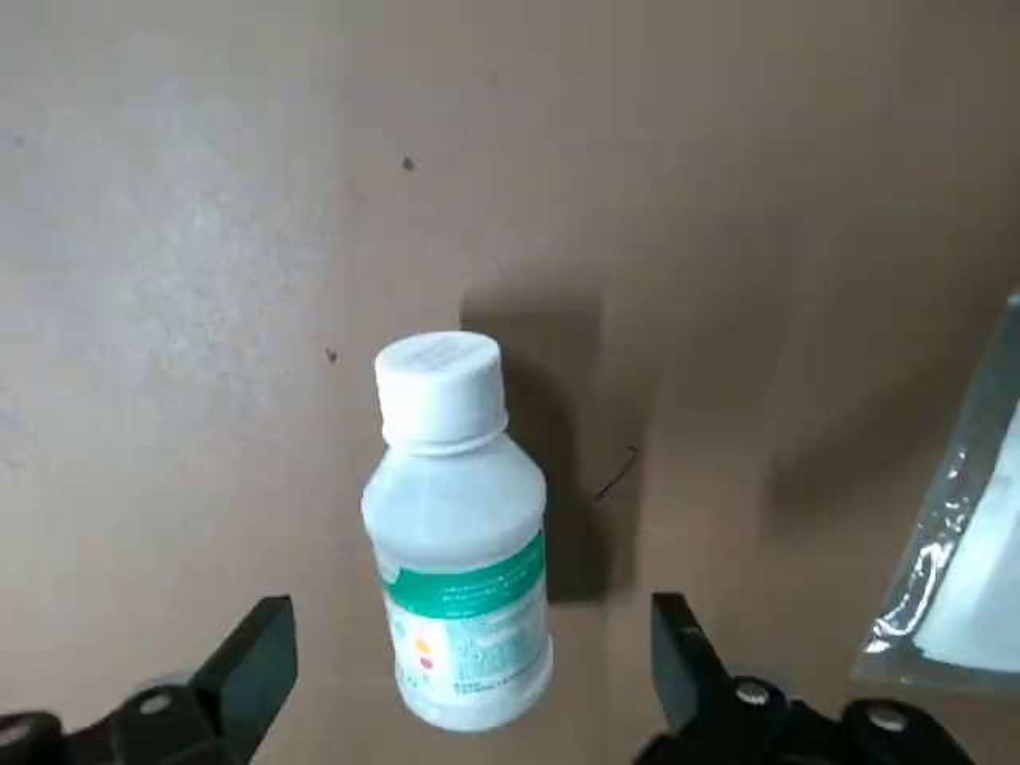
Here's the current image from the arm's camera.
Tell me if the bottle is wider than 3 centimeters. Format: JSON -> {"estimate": true}
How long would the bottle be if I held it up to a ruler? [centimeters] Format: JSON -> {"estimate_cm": 10.1}
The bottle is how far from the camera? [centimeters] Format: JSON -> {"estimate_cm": 13.7}
